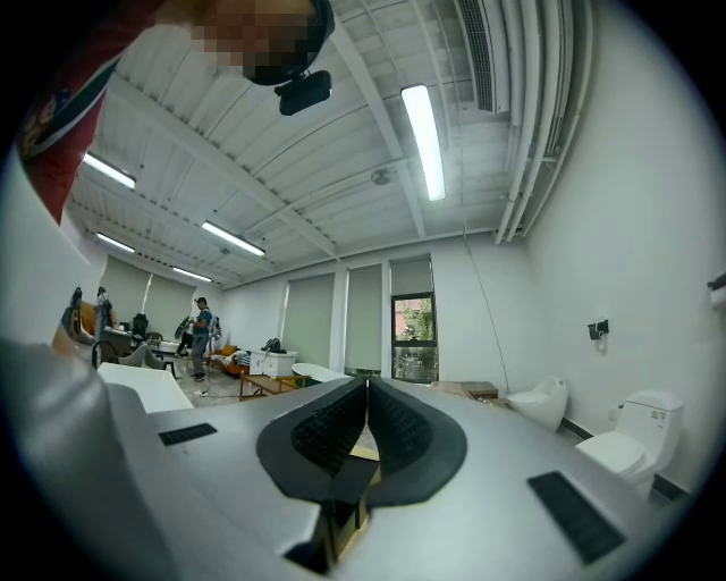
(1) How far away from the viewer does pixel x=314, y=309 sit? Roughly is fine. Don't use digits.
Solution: Three hundred ninety-two centimetres
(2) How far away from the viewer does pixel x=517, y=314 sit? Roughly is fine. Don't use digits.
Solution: Two hundred nine centimetres
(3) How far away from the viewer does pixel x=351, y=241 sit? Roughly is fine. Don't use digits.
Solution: Three hundred forty-four centimetres
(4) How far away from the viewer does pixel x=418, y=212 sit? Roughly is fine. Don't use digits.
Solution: Two hundred thirty-one centimetres
